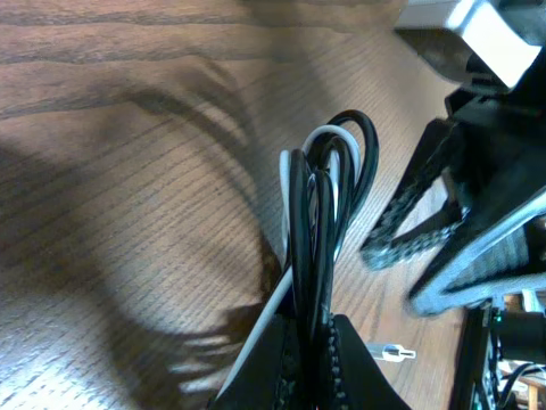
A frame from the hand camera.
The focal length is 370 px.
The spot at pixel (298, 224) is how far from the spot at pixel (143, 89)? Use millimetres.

roughly 93 millimeters

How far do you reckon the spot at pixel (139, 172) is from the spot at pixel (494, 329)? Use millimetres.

roughly 476 millimeters

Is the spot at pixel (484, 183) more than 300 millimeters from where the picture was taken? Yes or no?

no

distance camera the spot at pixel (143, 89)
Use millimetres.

roughly 148 millimeters

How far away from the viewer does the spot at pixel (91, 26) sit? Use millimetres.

roughly 136 millimeters

